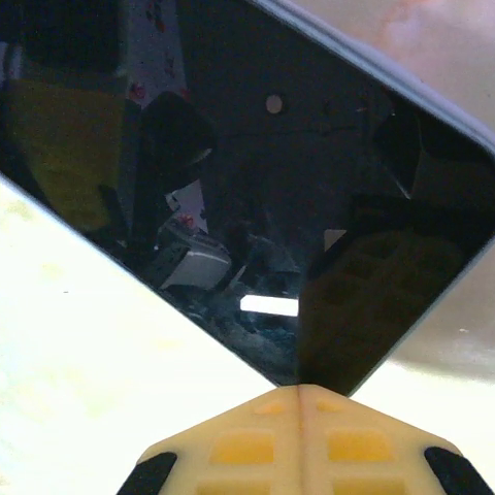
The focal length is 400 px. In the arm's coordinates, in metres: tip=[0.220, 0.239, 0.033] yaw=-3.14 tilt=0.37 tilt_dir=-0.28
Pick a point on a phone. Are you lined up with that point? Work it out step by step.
Phone: pixel (327, 196)
Going straight down, the gripper lands at: (313, 379)
Gap right in the picture ≈ 0.003 m
Gap up in the picture ≈ 0.047 m
Picture right, in the arm's axes = (cos(yaw), sin(yaw)) = (cos(-3.14), sin(-3.14)) = (-1.000, -0.002)
Picture up, in the arm's axes = (-sin(yaw), cos(yaw)) = (0.002, -1.000)
Move = gap right × picture right + gap up × picture up = 0.003 × (-1.000, -0.002) + 0.047 × (0.002, -1.000) = (-0.003, -0.047) m
New position = tip + move = (0.220, 0.239) + (-0.003, -0.047) = (0.217, 0.192) m
Distance to move = √((-0.003)² + (-0.047)²) = 0.047 m
Lined up (within 0.02 m)? 0.047 ≥ 0.02, so no
